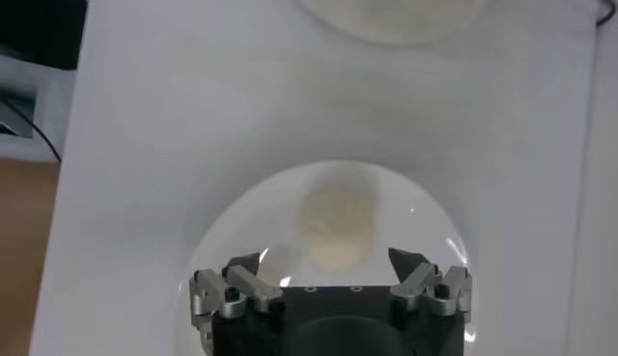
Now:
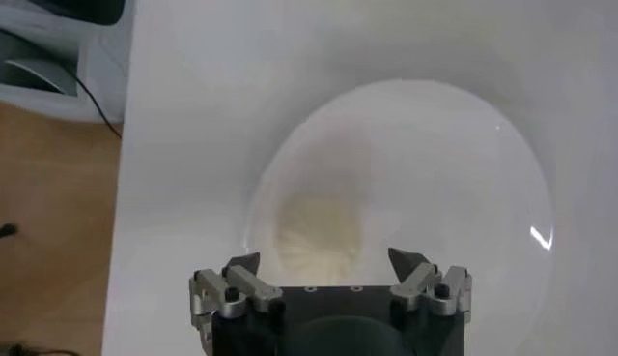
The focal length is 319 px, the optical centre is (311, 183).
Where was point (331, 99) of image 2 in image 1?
[264, 177]
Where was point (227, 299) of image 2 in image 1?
on the gripper
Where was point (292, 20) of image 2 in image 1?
[228, 104]
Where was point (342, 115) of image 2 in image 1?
[273, 194]
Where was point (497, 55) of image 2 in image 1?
[422, 136]
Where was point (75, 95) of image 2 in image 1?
[30, 137]
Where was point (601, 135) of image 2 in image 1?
[517, 208]
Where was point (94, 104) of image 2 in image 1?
[49, 147]
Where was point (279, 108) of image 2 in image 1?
[213, 186]
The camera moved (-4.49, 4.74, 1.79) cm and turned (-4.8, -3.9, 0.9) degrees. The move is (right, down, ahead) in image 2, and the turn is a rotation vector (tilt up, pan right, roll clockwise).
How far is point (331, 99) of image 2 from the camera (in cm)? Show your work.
Match in image 1: (264, 177)
Lens distortion: small
Corrected for the turn = (264, 177) rotated by (4.8, 3.9, -0.9) degrees = (286, 151)
Parallax in y = 151 - 99 = 52 px
Pixels from centre = 151 - 183 = -32 px
Depth = (focal length · move down - pixels from centre · move ahead) / parallax = (319 · 4.74 - (-32) · 1.79) / 52 = (1512.06 - (-57.28)) / 52 = 1569.34 / 52 = 30.2 cm
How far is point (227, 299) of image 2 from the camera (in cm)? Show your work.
Match in image 1: it moves with the camera, so can't triangulate
Depth ≈ 14.4 cm
